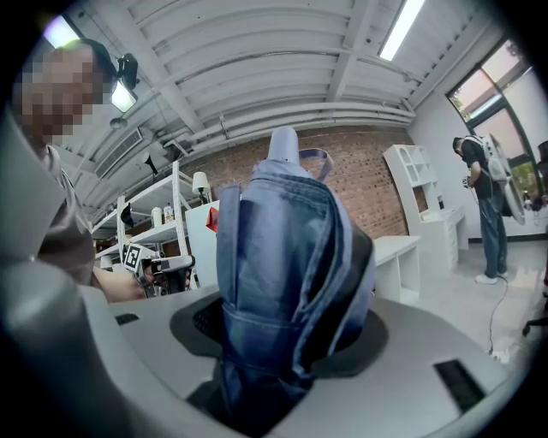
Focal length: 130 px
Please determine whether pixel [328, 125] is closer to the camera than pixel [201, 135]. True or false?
false

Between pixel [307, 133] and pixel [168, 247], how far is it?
261 centimeters

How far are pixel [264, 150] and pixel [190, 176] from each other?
115 centimeters

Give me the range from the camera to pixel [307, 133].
168 centimeters

